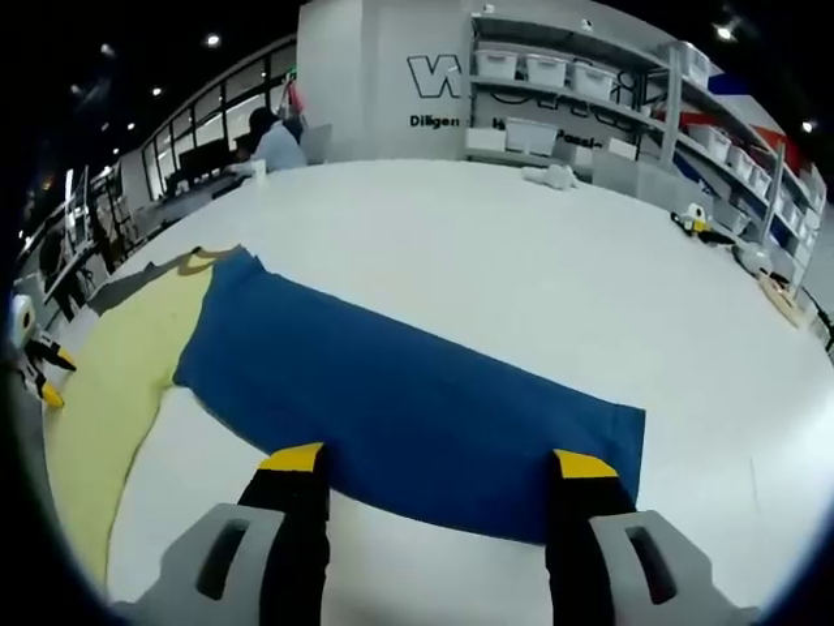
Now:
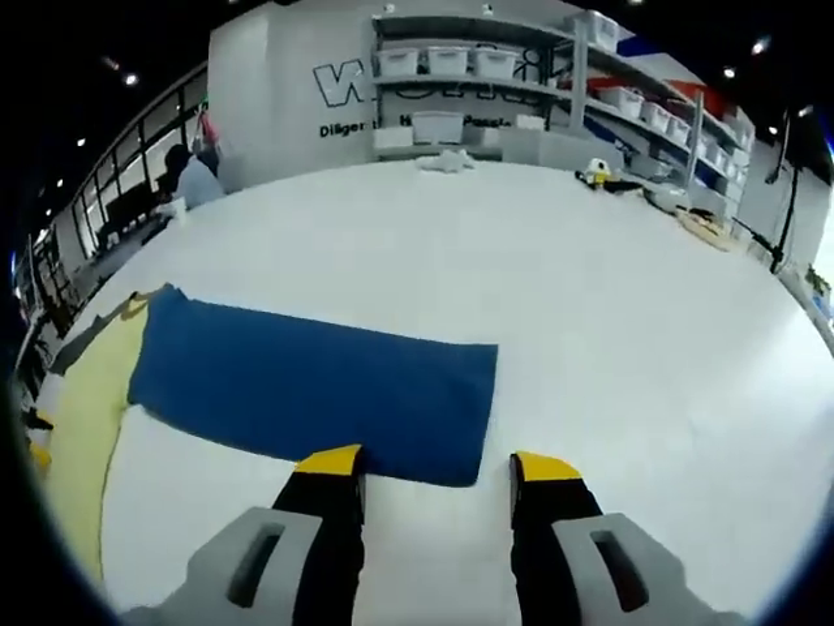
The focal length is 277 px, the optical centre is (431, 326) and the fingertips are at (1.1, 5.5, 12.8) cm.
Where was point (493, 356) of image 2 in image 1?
[642, 420]
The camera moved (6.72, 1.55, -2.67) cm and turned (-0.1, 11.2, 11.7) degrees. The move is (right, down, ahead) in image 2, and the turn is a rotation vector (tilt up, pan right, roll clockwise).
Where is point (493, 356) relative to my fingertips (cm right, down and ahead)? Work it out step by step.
Same point in image 1: (642, 420)
Lens distortion: too large to triangulate
Depth by eye ≈ 16.9 cm
Right of the camera = (x − centre x) × depth / focal length = (493 − 431) × 16.9 / 277 = 3.8 cm
Down from the camera = (y − centre y) × depth / focal length = (356 − 326) × 16.9 / 277 = 1.8 cm
From the fingertips = (right, down, depth) − fingertips = (3.8, 1.8, 16.9) − (1.1, 5.5, 12.8) = (2.7, -3.7, 4.1) cm
Is that point where the fingertips would close? no
